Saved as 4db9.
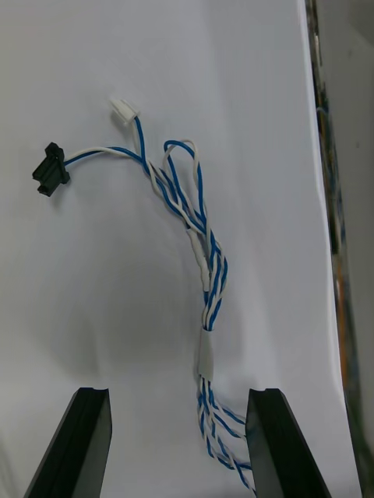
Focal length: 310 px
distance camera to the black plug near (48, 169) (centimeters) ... 8.6
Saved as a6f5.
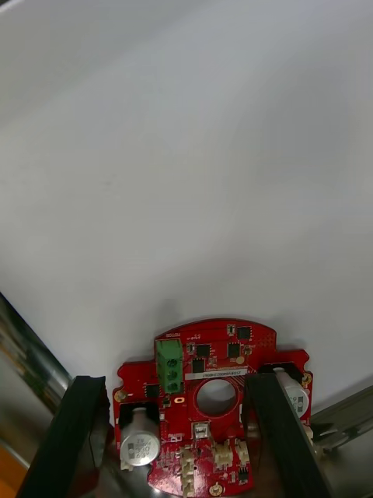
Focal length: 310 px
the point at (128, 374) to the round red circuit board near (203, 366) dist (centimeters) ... 3.3
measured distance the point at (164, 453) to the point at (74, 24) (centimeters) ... 17.2
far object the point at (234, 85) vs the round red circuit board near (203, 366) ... round red circuit board near (203, 366)
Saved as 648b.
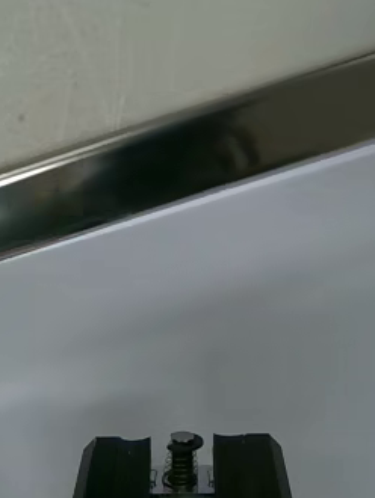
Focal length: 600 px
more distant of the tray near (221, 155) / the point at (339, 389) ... point at (339, 389)
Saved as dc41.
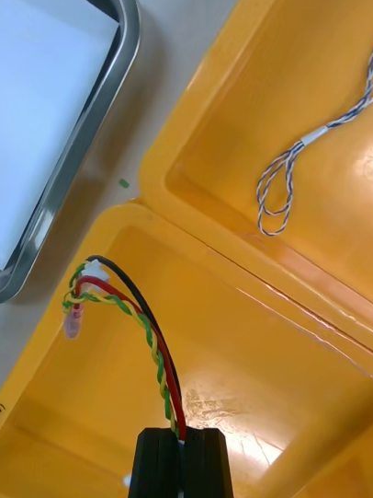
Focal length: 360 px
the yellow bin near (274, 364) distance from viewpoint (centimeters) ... 33.5
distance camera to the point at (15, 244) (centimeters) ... 30.0
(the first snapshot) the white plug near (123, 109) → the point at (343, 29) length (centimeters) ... 6.2
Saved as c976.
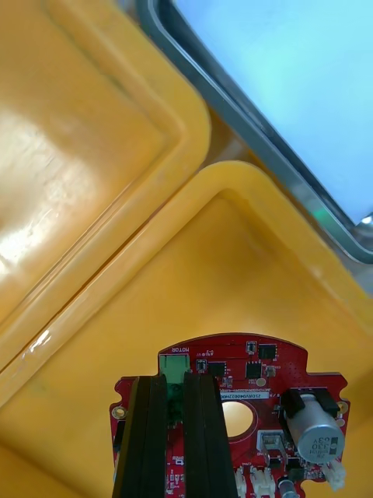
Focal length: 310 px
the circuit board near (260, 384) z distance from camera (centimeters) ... 12.1
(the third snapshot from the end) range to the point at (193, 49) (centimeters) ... 10.7
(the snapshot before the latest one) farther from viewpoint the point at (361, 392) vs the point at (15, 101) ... point at (361, 392)
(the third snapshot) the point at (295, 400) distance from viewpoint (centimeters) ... 13.3
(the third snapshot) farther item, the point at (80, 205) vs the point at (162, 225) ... point at (162, 225)
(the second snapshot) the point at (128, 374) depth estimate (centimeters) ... 13.0
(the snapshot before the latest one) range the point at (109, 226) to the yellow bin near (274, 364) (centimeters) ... 20.8
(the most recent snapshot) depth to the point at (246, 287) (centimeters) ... 24.6
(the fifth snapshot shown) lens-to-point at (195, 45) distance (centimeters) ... 19.6
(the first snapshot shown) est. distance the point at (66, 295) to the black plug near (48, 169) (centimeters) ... 4.3
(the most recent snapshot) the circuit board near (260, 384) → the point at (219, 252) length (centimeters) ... 12.5
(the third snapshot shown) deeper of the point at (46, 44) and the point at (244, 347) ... point at (244, 347)
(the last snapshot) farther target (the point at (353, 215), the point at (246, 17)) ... point at (353, 215)
